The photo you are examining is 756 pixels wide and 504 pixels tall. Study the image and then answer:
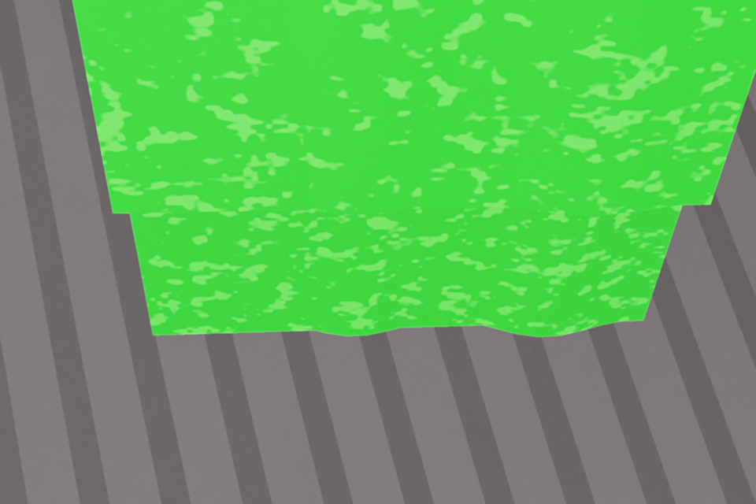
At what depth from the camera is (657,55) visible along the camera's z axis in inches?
17.76

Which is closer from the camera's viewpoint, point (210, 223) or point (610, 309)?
point (210, 223)

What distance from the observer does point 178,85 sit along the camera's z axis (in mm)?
461

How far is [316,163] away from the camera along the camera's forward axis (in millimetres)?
492

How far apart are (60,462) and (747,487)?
28.4 centimetres

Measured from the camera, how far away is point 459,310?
24.23 inches

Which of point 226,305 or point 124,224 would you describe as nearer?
point 226,305

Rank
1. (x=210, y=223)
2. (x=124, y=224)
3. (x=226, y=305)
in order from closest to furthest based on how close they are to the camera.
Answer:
(x=210, y=223) < (x=226, y=305) < (x=124, y=224)

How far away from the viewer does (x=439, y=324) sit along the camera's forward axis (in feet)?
2.047

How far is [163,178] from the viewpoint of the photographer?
1.628ft

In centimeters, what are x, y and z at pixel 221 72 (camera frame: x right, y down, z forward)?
(-3.8, -4.4, 45.7)

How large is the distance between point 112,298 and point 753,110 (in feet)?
1.003

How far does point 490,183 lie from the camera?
0.503 metres

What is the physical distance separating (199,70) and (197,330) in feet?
0.588

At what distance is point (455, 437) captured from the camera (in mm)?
785

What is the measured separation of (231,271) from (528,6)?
0.586 feet

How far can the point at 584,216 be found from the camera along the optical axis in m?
0.555

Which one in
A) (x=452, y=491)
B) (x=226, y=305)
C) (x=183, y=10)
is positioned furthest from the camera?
(x=452, y=491)

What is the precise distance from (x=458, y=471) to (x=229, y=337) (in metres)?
0.115

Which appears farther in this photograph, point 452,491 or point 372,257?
point 452,491

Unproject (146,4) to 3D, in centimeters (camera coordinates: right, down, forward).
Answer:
(-5.3, -5.7, 43.3)

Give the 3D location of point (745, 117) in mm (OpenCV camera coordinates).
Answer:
(169, -62, 866)

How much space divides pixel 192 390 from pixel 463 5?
0.387m
